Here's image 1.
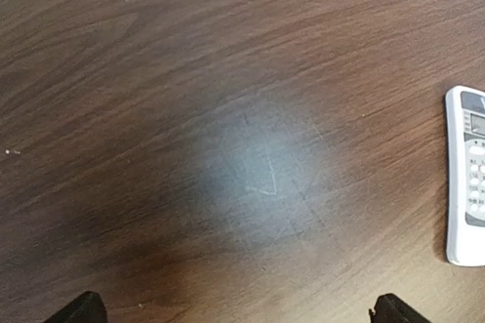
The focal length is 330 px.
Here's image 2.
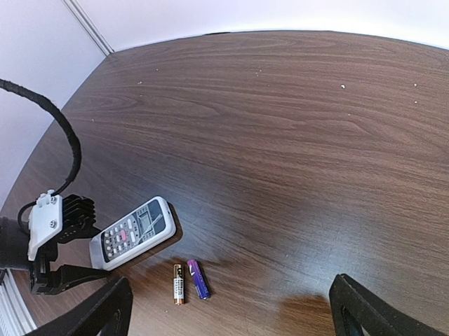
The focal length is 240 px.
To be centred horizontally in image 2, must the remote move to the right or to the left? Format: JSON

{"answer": "right"}

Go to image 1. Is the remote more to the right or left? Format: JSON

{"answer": "right"}

